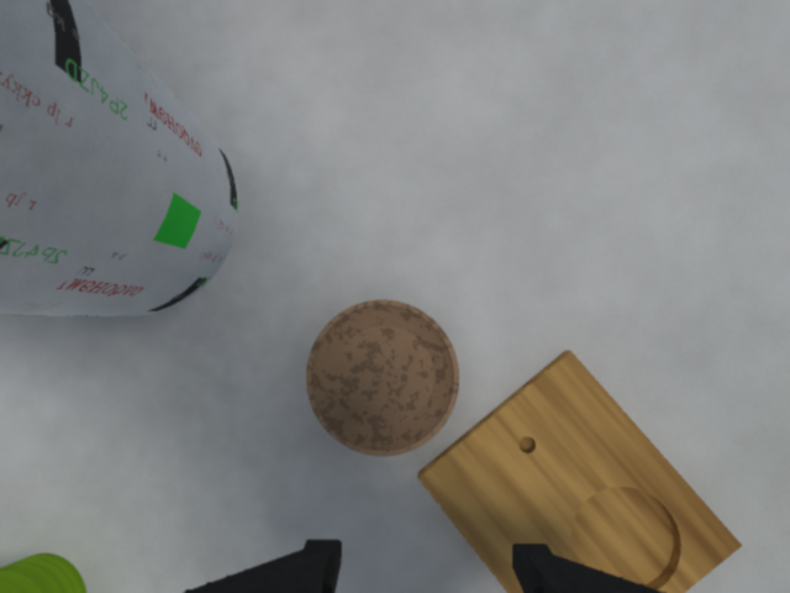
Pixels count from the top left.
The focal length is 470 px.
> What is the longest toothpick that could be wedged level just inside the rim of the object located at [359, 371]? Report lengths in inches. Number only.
2.3
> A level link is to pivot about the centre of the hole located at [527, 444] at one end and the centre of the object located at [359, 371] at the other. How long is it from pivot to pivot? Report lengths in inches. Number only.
2.5
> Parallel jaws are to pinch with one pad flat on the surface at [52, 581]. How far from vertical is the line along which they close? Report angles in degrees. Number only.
86
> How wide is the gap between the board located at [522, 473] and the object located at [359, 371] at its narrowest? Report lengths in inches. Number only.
0.4
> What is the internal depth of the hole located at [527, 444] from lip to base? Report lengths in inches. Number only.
0.3
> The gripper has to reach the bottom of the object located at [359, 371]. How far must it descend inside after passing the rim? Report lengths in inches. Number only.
0.4
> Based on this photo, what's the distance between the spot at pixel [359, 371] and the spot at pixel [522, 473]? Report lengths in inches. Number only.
3.1
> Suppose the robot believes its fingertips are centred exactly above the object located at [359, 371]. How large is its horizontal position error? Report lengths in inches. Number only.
2.0
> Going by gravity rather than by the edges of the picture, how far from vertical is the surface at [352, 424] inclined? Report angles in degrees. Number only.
48
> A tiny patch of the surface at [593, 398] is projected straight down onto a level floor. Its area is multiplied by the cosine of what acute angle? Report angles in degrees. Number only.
0
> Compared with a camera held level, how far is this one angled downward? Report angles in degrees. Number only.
82
